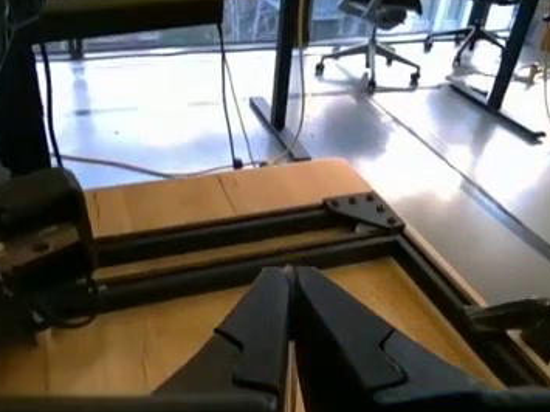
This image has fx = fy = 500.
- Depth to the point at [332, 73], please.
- 328.4 centimetres
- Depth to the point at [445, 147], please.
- 254.3 centimetres
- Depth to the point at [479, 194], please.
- 220.5 centimetres
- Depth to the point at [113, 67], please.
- 308.9 centimetres
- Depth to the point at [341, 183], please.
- 55.3 centimetres
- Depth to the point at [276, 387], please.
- 5.9 centimetres
